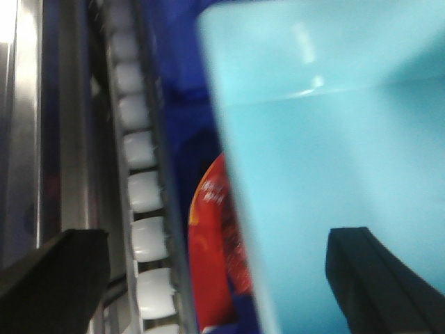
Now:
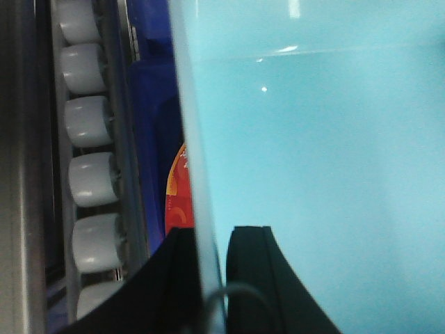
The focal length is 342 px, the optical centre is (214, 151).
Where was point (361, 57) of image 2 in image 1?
[332, 97]
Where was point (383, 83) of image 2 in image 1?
[349, 115]
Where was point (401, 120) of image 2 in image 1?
[364, 141]
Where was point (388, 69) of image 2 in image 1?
[352, 105]
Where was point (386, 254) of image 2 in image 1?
hidden
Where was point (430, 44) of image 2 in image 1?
[383, 86]
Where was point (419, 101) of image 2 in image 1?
[377, 127]
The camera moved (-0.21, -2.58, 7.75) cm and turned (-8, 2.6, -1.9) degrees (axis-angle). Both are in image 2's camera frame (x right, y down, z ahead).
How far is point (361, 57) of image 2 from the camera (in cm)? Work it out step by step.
In image 1: (332, 97)
Lens distortion: small
Corrected for the turn = (332, 97) rotated by (8, -2.6, 1.9) degrees = (321, 52)
Shift in x = 321 - 361 = -40 px
Pixels from centre = 321 - 214 = 107 px
Depth = (focal length · move right - pixels from centre · move ahead) / shift = (342 · (-0.21) - 107 · 7.75) / (-40) = (-71.82 - 829.25) / (-40) = -901.07 / (-40) = 22.5 cm
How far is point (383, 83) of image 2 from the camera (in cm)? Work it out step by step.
In image 1: (349, 115)
Lens distortion: small
Corrected for the turn = (349, 115) rotated by (8, -2.6, 1.9) degrees = (336, 71)
Shift in x = 336 - 383 = -47 px
Pixels from centre = 336 - 214 = 122 px
Depth = (focal length · move right - pixels from centre · move ahead) / shift = (342 · (-0.21) - 122 · 7.75) / (-47) = (-71.82 - 945.5) / (-47) = -1017.32 / (-47) = 21.6 cm
